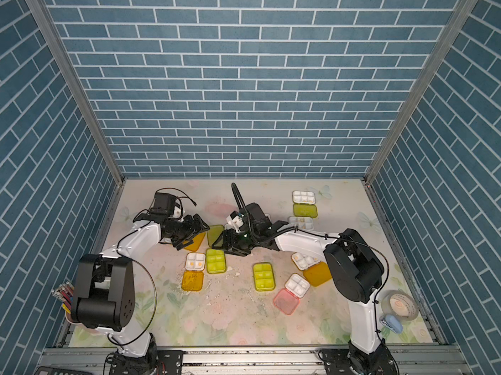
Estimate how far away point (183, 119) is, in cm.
103.3
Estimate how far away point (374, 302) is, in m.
0.577
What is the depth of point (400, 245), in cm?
106.2
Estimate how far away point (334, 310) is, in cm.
85.7
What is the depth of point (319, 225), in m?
1.073
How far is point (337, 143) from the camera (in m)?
1.118
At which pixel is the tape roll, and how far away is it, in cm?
(400, 303), 87.2 cm
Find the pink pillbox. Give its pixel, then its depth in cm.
(297, 286), 89.8 cm
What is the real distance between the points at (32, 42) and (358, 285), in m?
1.051
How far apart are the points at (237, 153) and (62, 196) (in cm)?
67.9
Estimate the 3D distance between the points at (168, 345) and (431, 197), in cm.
97.8
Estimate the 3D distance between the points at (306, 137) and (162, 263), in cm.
76.2
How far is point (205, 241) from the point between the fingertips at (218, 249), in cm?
11.5
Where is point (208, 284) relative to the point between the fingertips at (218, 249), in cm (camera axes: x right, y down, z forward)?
-3.3, 12.2, -0.6
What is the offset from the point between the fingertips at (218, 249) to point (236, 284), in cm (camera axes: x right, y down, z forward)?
6.5, 12.4, -0.1
